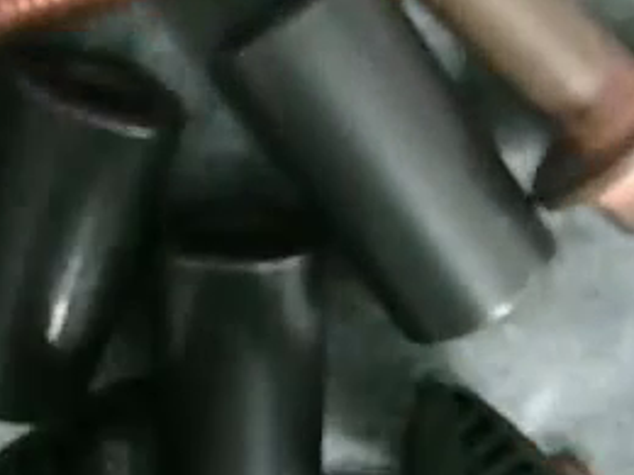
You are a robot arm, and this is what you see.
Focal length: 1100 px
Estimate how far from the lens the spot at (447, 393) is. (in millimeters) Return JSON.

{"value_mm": 118}

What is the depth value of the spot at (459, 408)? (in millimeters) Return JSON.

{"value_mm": 117}

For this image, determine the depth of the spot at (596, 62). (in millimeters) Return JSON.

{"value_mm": 99}

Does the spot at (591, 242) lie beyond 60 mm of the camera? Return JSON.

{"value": true}

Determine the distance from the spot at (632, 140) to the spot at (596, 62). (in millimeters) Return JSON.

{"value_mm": 8}

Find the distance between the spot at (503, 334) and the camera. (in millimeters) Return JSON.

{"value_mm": 118}

